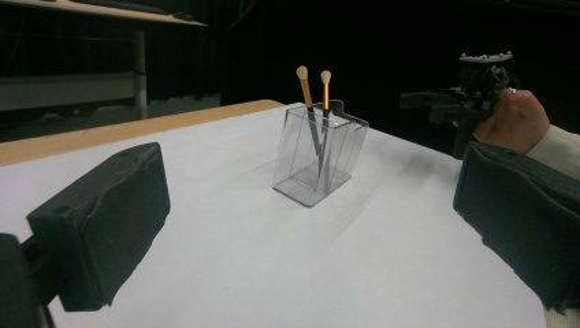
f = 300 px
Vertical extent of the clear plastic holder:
10 centimetres
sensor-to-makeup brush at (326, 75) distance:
40 centimetres
